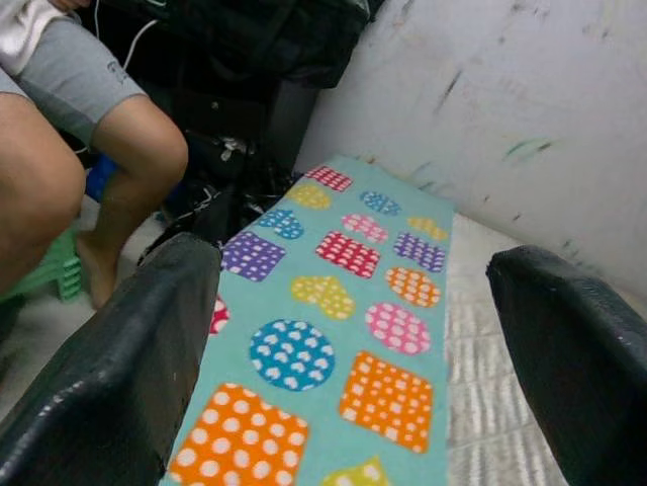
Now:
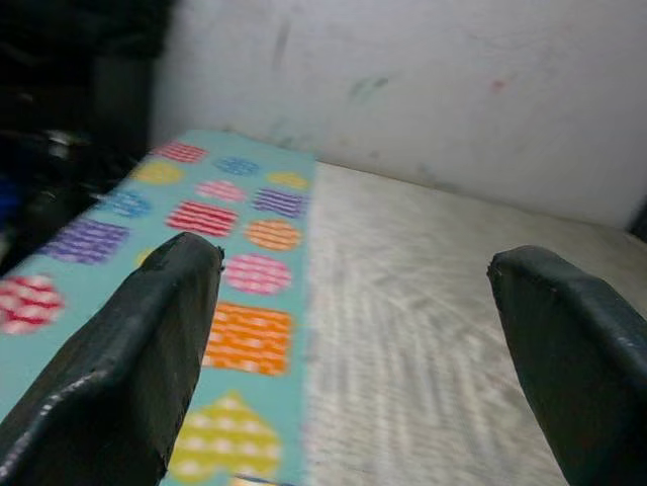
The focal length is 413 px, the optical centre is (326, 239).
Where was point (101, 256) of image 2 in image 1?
[262, 275]
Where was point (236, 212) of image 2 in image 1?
[379, 253]
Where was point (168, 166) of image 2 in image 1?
[319, 191]
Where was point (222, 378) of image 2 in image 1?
[365, 440]
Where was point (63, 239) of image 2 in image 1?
[233, 250]
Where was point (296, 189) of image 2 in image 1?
[435, 240]
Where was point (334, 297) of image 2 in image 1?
[473, 374]
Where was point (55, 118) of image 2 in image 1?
[232, 128]
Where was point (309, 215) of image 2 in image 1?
[448, 271]
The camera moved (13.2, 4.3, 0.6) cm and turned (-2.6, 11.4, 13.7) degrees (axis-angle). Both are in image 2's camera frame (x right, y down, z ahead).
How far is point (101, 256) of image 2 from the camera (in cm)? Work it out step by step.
In image 1: (262, 275)
Lens distortion: small
Without the rotation = (262, 275) rotated by (2.6, -11.4, -13.7) degrees = (184, 283)
Shift in x = 184 - 101 = 83 px
Pixels from centre = 184 - 326 = -142 px
Depth = (focal length · move right - pixels from centre · move ahead) / shift = (413 · 13.2 - (-142) · 0.6) / 83 = (5451.6 - (-85.2)) / 83 = 5536.8 / 83 = 66.7 cm
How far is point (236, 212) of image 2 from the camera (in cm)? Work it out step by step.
In image 1: (379, 253)
Lens distortion: small
Without the rotation = (379, 253) rotated by (2.6, -11.4, -13.7) degrees = (297, 231)
Shift in x = 297 - 236 = 61 px
Pixels from centre = 297 - 326 = -29 px
Depth = (focal length · move right - pixels from centre · move ahead) / shift = (413 · 13.2 - (-29) · 0.6) / 61 = (5451.6 - (-17.4)) / 61 = 5469 / 61 = 89.7 cm
